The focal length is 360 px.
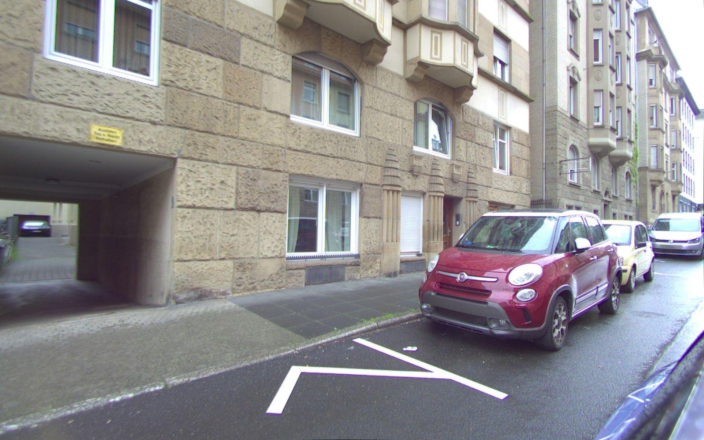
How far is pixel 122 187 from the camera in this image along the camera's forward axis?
9630 millimetres

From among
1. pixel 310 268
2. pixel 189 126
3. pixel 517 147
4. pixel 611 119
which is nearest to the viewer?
pixel 189 126

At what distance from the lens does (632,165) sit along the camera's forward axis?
25.2 meters

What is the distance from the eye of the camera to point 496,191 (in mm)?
12634

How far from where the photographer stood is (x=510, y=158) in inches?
537

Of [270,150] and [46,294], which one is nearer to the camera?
[270,150]

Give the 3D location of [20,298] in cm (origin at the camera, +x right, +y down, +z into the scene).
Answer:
(-768, 187, 854)

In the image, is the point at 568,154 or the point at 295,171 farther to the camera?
the point at 568,154

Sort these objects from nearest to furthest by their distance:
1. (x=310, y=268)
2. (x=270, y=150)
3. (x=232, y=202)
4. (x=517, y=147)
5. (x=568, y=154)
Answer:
(x=232, y=202)
(x=270, y=150)
(x=310, y=268)
(x=517, y=147)
(x=568, y=154)

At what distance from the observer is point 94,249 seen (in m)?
12.8

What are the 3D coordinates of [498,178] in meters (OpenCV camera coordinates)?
(5.31, -1.26, 12.78)

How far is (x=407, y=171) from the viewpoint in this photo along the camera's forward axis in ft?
31.3

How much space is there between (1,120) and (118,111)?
50.4 inches

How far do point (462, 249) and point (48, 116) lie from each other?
5800 mm

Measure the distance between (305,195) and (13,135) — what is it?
23.7 feet

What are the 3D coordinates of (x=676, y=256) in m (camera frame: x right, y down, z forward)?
(13.13, 1.56, 14.53)

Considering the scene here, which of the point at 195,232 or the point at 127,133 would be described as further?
the point at 195,232

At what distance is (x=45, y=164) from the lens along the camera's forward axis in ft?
23.0

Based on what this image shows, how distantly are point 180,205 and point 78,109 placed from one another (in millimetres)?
1827

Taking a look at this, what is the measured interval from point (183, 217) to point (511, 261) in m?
4.89

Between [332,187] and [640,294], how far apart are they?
265 inches

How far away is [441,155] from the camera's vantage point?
10684 mm

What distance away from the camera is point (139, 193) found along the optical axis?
26.1 feet
